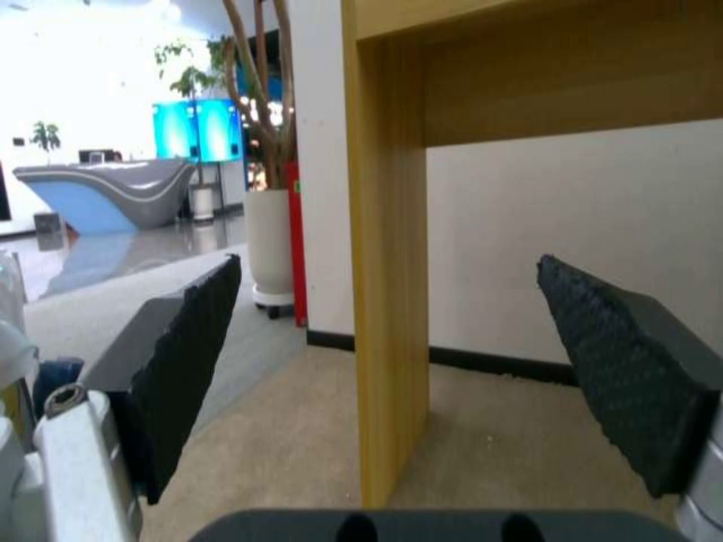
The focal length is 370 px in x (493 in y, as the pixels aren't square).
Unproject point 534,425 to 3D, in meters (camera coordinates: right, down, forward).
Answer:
(0.443, 0.302, 0.935)

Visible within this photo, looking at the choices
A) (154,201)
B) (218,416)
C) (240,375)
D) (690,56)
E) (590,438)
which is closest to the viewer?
(690,56)

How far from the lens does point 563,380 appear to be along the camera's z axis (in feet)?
3.595

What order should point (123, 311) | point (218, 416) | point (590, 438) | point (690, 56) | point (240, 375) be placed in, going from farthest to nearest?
point (123, 311)
point (240, 375)
point (218, 416)
point (590, 438)
point (690, 56)

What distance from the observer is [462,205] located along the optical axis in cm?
117.8

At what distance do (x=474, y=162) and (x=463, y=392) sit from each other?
21.13 inches

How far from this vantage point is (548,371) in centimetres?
111.2

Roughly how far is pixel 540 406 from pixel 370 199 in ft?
2.334

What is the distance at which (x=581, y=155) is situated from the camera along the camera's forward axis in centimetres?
102.0

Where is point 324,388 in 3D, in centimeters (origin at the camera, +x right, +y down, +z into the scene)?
(-12.5, 28.5, 117.4)

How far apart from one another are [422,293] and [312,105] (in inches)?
29.26

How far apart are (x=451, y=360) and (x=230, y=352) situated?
0.872m

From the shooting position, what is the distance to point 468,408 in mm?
1028

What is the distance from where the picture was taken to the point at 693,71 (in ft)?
2.126

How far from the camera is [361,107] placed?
0.597 meters

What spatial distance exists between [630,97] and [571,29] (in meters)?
0.151

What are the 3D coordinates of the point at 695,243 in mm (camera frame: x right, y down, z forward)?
(865, -53, 937)

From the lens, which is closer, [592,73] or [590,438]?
[592,73]

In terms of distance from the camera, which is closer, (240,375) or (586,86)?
(586,86)

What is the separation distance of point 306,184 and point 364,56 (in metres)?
0.843

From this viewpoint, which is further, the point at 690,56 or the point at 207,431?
the point at 207,431

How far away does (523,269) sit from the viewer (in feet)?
3.682

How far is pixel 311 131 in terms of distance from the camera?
54.11 inches
